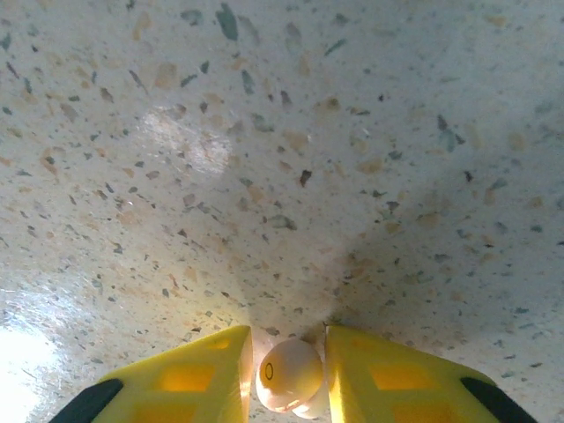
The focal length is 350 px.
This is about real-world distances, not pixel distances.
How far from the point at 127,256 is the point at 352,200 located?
0.059 meters

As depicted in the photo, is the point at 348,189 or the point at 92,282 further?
the point at 92,282

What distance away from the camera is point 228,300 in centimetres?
9.0

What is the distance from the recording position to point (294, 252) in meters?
0.078

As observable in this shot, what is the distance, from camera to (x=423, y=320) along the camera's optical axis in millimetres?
82

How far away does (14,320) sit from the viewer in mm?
115

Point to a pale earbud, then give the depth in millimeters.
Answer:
(286, 377), 84 millimeters

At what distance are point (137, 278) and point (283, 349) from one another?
0.043m

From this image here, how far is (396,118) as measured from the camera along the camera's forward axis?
5.8cm

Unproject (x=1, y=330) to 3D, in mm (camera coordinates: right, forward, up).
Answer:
(-99, 120, -40)

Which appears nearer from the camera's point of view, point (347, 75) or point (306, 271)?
point (347, 75)

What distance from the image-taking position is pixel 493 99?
0.176ft

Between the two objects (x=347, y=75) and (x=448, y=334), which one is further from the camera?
(x=448, y=334)

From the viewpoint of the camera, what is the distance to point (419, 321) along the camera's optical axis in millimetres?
83

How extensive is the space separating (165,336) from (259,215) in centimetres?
5.7

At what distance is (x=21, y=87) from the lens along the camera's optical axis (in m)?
0.067

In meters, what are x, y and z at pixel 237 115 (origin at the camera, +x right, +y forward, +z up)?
(-0.008, 0.063, 0.018)
